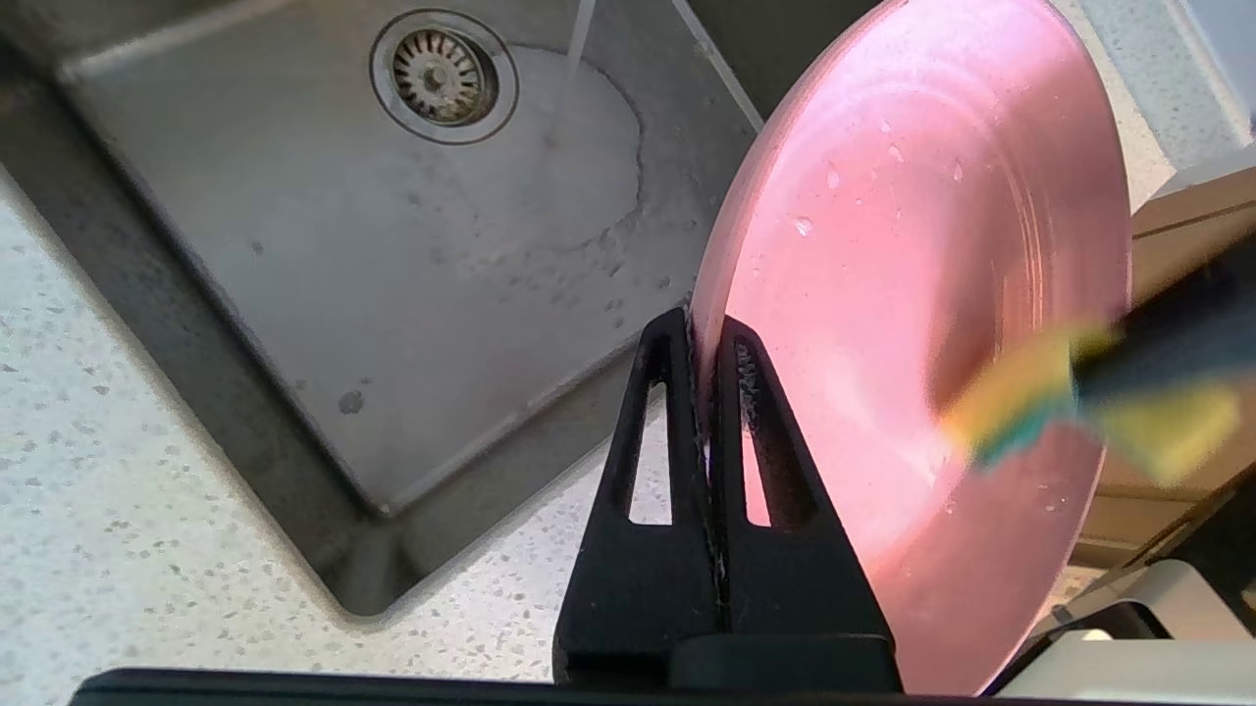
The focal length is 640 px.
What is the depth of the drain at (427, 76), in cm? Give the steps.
True size ≈ 11.7 cm
Edge pixels: (372, 76), (516, 76)
Apparent size = 516 - 372 = 144 px
Distance = focal length * true size / apparent size = 640 * 11.7 / 144 = 52.0 cm
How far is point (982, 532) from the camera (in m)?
0.222
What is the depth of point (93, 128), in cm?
42.5
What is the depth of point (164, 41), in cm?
44.6
